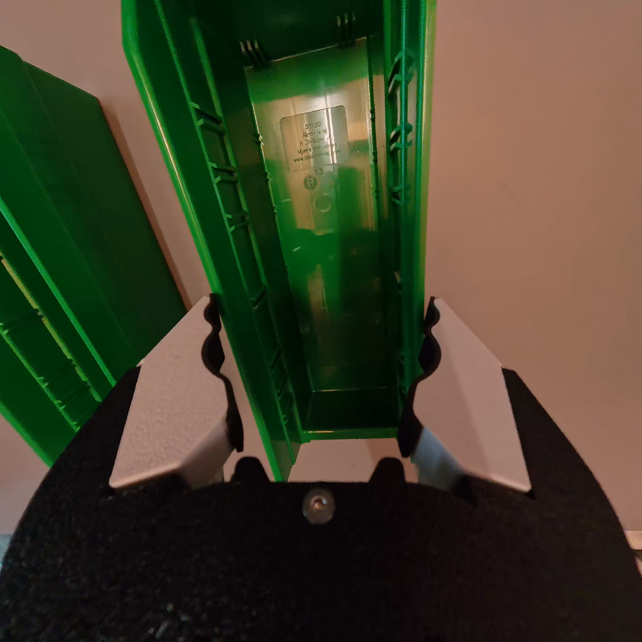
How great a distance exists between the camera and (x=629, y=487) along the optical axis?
11.73 inches

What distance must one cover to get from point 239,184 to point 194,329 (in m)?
0.096

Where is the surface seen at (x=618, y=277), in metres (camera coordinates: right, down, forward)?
(0.226, -0.033, 0.205)

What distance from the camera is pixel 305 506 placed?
5.0 centimetres

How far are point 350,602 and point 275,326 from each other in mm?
158

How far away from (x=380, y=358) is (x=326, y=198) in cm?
13.8

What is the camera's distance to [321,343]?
0.782 feet

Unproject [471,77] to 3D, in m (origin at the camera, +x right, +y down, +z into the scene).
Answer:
(0.092, -0.148, 0.163)

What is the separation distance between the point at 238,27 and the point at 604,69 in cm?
20.7

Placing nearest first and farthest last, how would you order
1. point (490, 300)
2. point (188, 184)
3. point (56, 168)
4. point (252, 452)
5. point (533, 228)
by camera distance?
point (188, 184), point (56, 168), point (533, 228), point (490, 300), point (252, 452)

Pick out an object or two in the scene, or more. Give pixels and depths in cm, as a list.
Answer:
- long green bin (326, 243): 19.9 cm

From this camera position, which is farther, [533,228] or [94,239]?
[533,228]

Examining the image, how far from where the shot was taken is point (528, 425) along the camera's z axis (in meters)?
0.069

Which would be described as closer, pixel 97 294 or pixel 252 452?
pixel 97 294

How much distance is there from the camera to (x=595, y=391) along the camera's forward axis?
250 millimetres

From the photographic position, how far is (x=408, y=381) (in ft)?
0.529

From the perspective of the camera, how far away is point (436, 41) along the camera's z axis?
0.158 m

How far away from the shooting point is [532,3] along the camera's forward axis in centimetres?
14.7
